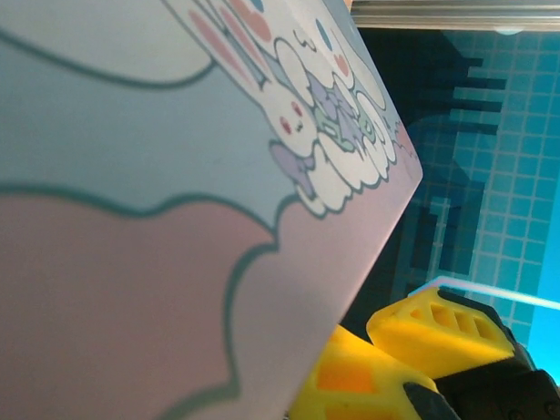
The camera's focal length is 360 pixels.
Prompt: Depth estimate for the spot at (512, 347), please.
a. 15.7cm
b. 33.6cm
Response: a

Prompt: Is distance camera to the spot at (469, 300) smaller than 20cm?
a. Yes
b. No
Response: a

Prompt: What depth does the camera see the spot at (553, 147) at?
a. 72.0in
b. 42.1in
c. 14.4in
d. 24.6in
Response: d

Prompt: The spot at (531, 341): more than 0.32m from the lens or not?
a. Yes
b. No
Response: a

